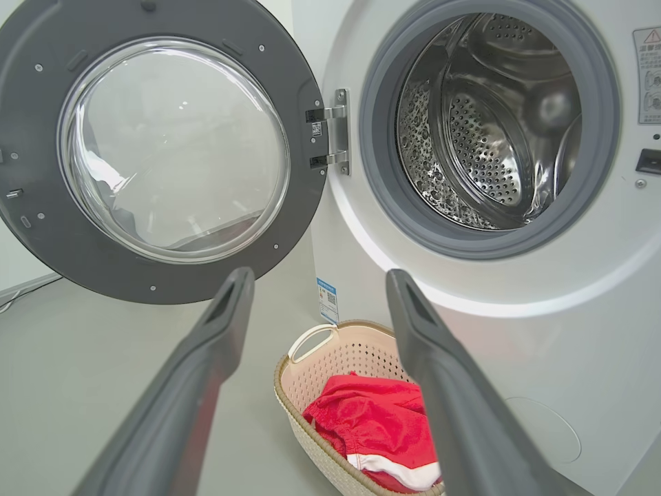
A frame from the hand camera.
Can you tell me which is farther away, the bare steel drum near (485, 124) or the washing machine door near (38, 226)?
The bare steel drum

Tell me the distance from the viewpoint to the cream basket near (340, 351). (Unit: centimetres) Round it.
64 cm

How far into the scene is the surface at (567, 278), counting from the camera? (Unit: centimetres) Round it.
41 cm

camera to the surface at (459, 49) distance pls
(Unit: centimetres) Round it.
77 cm

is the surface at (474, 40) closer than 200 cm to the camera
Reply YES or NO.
YES

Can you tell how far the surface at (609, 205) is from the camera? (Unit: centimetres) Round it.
37 cm

